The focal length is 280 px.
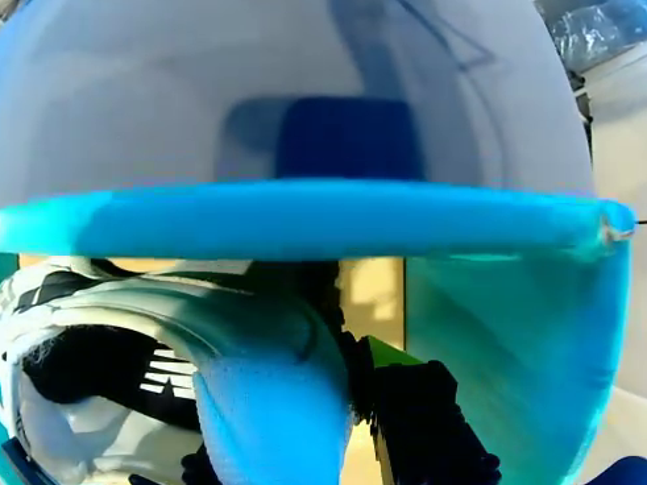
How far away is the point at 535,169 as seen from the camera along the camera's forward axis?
177 mm

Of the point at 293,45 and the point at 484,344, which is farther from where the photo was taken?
the point at 293,45

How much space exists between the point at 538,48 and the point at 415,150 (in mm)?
234

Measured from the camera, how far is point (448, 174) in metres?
0.172

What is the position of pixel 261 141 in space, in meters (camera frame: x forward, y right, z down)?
(0.166, -0.040, -0.063)

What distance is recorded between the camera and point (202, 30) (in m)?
0.164

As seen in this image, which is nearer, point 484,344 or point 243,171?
point 484,344

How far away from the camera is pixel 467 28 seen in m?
0.176

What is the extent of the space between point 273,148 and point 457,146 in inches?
5.00

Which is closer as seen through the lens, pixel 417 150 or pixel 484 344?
pixel 484 344

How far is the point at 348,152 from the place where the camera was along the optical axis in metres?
0.169

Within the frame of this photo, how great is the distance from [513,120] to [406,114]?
0.101 metres

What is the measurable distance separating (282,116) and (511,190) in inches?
6.93

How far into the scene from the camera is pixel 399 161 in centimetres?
17.0

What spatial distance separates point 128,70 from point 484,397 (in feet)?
1.035

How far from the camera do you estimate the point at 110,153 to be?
6.31 inches

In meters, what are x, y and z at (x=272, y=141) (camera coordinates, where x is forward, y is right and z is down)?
(0.167, -0.033, -0.063)

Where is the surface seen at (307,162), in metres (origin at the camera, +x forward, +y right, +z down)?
(0.168, -0.010, -0.049)

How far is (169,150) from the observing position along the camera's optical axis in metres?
0.163

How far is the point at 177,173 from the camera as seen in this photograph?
0.163 m

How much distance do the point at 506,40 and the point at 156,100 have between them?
12.81 inches
